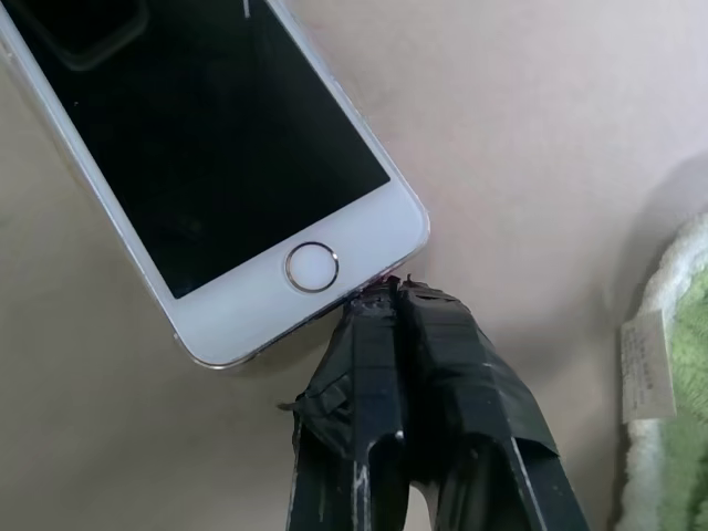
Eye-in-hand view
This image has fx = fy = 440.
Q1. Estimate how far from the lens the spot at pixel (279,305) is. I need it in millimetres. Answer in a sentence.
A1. From the viewpoint of this photo, the spot at pixel (279,305) is 88 mm away.

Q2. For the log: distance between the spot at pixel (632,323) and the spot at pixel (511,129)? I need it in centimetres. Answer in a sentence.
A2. From the spot at pixel (632,323) to the spot at pixel (511,129) it is 5.9 cm.

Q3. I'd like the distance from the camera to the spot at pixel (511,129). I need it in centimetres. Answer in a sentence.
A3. From the lens, the spot at pixel (511,129) is about 11.7 cm away.

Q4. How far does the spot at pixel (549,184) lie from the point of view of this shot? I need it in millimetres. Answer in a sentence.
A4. In this image, the depth of the spot at pixel (549,184) is roughly 116 mm.

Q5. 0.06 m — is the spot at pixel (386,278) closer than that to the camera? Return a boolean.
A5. False

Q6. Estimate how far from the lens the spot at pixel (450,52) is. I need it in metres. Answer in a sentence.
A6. The estimated depth of the spot at pixel (450,52) from the camera is 0.119 m.

